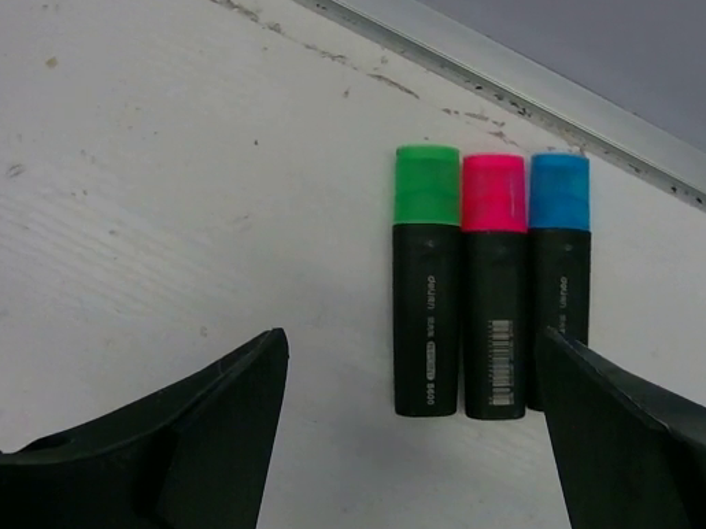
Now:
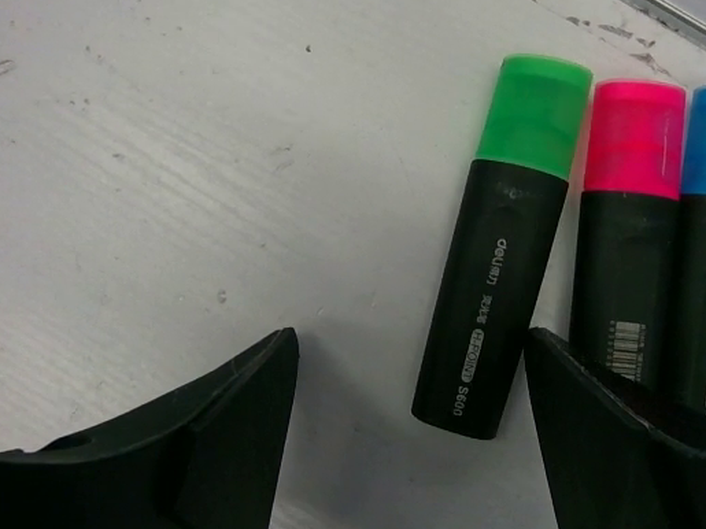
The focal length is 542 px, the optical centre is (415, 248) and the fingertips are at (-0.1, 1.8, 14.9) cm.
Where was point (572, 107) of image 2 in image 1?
[449, 176]
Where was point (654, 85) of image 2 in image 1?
[501, 156]
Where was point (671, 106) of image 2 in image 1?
[513, 169]
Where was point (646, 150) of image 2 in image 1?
[499, 200]
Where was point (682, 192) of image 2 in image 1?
[528, 227]
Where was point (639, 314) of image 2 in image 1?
[507, 314]
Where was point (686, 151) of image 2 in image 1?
[529, 199]
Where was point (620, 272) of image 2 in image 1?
[491, 286]
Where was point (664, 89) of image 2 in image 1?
[508, 158]
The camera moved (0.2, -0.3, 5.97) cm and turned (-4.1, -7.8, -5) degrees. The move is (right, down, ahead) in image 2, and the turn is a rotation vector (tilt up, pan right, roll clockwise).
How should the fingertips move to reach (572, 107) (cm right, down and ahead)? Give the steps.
Same point in image 1: (449, 176)
Lens distortion: small
Without the rotation = (449, 176) rotated by (4.1, 7.8, 5) degrees = (533, 141)
Shift in x = 533 - 572 = -39 px
Pixels from centre = 533 - 415 = 118 px
Depth = (focal length * move right - pixels from centre * move ahead) / shift = (542 * 0.2 - 118 * 5.97) / (-39) = (108.4 - 704.46) / (-39) = -596.06 / (-39) = 15.3 cm
Right of the camera = (x - centre x) * depth / focal length = (572 - 415) * 15.3 / 542 = 4.4 cm
Down from the camera = (y - centre y) * depth / focal length = (107 - 248) * 15.3 / 542 = -4.0 cm
Offset = (right, down, depth) - fingertips = (4.4, -4.0, 15.3) - (-0.1, 1.8, 14.9) = (4.5, -5.8, 0.4) cm
Between the fingers? no
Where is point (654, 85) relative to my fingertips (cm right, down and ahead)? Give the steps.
Same point in image 1: (501, 156)
Lens distortion: small
Without the rotation = (501, 156) rotated by (4.1, 7.8, 5) degrees = (591, 123)
Shift in x = 591 - 654 = -63 px
Pixels from centre = 591 - 415 = 176 px
Depth = (focal length * move right - pixels from centre * move ahead) / shift = (542 * 0.2 - 176 * 5.97) / (-63) = (108.4 - 1050.72) / (-63) = -942.32 / (-63) = 15.0 cm
Right of the camera = (x - centre x) * depth / focal length = (654 - 415) * 15.0 / 542 = 6.6 cm
Down from the camera = (y - centre y) * depth / focal length = (85 - 248) * 15.0 / 542 = -4.5 cm
Offset = (right, down, depth) - fingertips = (6.6, -4.5, 15.0) - (-0.1, 1.8, 14.9) = (6.7, -6.3, 0.1) cm
Between the fingers? no
